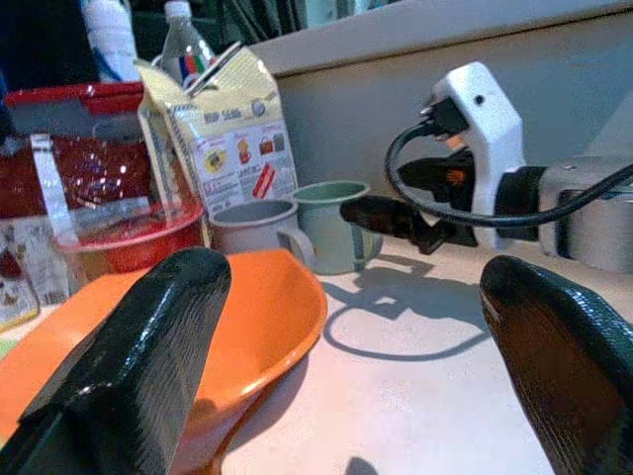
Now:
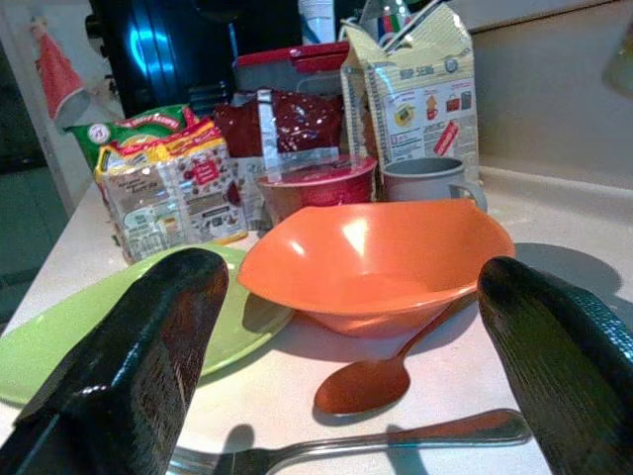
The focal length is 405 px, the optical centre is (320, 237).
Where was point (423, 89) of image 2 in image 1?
[233, 133]
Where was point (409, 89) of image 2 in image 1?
[217, 133]
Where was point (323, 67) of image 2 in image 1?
[121, 109]
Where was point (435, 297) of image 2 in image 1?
[241, 388]
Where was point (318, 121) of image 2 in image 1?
[121, 169]
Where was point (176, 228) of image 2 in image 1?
out of view
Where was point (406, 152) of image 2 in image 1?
[224, 199]
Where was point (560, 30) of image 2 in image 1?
[352, 78]
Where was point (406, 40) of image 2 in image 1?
[212, 82]
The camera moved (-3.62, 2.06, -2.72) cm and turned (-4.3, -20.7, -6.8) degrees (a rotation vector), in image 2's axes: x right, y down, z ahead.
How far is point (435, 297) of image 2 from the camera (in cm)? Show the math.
In image 1: (241, 388)
Lens distortion: small
With the camera's turn undone = (241, 388) rotated by (4.3, 20.7, 6.8) degrees = (374, 351)
Parallax in x = 374 − 435 = -61 px
Pixels from centre = 374 − 320 = 54 px
Depth = (focal length × move right − pixels from centre × move ahead) / parallax = (405 × (-3.62) − 54 × (-2.72)) / (-61) = (-1466.1 − (-146.88)) / (-61) = -1319.22 / (-61) = 21.6 cm
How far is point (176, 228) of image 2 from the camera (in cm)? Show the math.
In image 1: out of view, so can't triangulate
Estimated depth ≈ 45.3 cm
